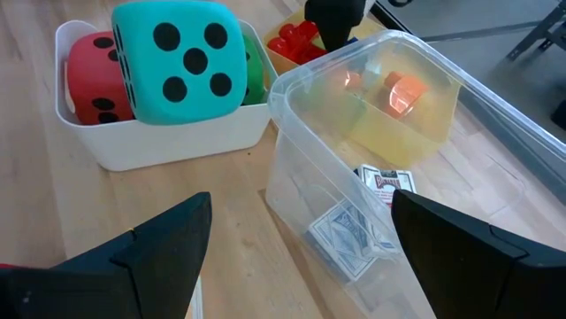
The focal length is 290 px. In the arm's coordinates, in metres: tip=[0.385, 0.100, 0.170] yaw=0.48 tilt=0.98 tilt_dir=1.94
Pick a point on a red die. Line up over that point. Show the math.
Red die: pixel (89, 80)
Going straight down, the gripper lands at: (261, 294)
Error right in the picture ≈ -0.160 m
Error up in the picture ≈ 0.143 m
Picture right, in the arm's axes = (cos(yaw), sin(yaw)) = (cos(0.48), sin(0.48)) = (0.887, 0.462)
Picture up, in the arm's axes = (-sin(yaw), cos(yaw)) = (-0.462, 0.887)
Move = error right × picture right + error up × picture up = -0.160 × (0.887, 0.462) + 0.143 × (-0.462, 0.887) = (-0.208, 0.053) m
Goal = tip + move = (0.385, 0.100) + (-0.208, 0.053) = (0.177, 0.153) m
Distance to move = √((-0.208)² + 0.053²) = 0.215 m
Lined up before the move (within 0.02 m)? 0.215 ≥ 0.02, so no
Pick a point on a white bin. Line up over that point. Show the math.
White bin: pixel (168, 140)
Going straight down, the gripper lands at: (261, 294)
Error right in the picture ≈ -0.096 m
Error up in the picture ≈ 0.119 m
Picture right, in the arm's axes = (cos(yaw), sin(yaw)) = (cos(0.48), sin(0.48)) = (0.887, 0.462)
Picture up, in the arm's axes = (-sin(yaw), cos(yaw)) = (-0.462, 0.887)
Move = error right × picture right + error up × picture up = -0.096 × (0.887, 0.462) + 0.119 × (-0.462, 0.887) = (-0.140, 0.061) m
Goal = tip + move = (0.385, 0.100) + (-0.140, 0.061) = (0.245, 0.161) m
Distance to move = √((-0.140)² + 0.061²) = 0.153 m
Lined up before the move (within 0.02 m)? 0.153 ≥ 0.02, so no
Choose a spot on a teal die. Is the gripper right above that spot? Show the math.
Teal die: pixel (179, 54)
Going straight down, the gripper lands at: (261, 294)
Error right in the picture ≈ -0.072 m
Error up in the picture ≈ 0.114 m
Picture right, in the arm's axes = (cos(yaw), sin(yaw)) = (cos(0.48), sin(0.48)) = (0.887, 0.462)
Picture up, in the arm's axes = (-sin(yaw), cos(yaw)) = (-0.462, 0.887)
Move = error right × picture right + error up × picture up = -0.072 × (0.887, 0.462) + 0.114 × (-0.462, 0.887) = (-0.117, 0.068) m
Goal = tip + move = (0.385, 0.100) + (-0.117, 0.068) = (0.268, 0.168) m
Distance to move = √((-0.117)² + 0.068²) = 0.135 m
Lined up (within 0.02 m)? 0.135 ≥ 0.02, so no
